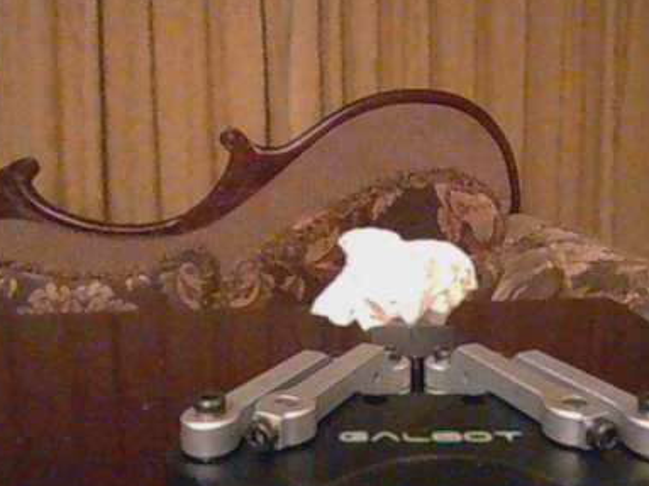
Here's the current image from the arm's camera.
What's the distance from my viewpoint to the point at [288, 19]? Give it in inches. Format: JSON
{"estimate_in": 89.3}
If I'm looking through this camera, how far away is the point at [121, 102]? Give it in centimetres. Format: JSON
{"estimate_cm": 231.5}
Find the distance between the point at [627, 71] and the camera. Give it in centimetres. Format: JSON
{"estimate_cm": 236.2}
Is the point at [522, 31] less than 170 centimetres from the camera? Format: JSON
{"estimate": false}
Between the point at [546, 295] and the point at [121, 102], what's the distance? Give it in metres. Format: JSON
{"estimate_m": 1.756}
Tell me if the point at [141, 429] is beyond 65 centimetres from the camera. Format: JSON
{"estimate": false}
